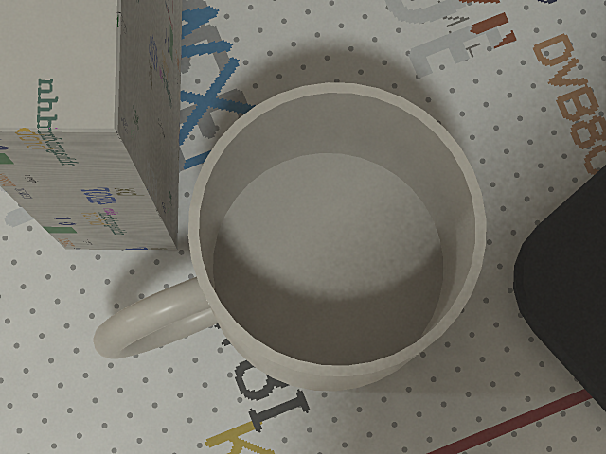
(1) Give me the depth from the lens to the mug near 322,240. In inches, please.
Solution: 19.1 inches.
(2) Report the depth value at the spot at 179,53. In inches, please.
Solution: 19.3 inches.
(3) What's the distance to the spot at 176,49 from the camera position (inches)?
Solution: 18.8 inches.
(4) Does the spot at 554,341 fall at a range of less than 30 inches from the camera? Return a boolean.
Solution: True
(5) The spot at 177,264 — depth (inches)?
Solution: 19.2 inches.
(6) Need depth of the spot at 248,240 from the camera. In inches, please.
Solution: 19.1 inches.
